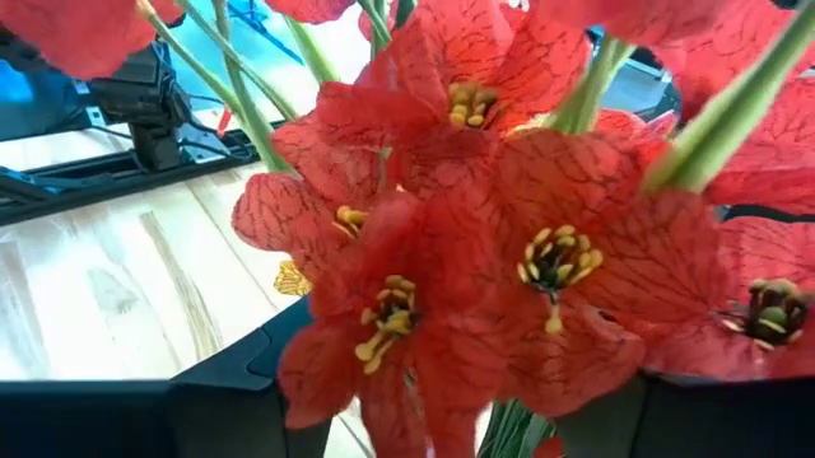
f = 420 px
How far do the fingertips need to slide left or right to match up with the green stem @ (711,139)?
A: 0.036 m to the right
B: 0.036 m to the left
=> A
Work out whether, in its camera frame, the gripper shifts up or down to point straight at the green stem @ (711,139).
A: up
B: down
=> A
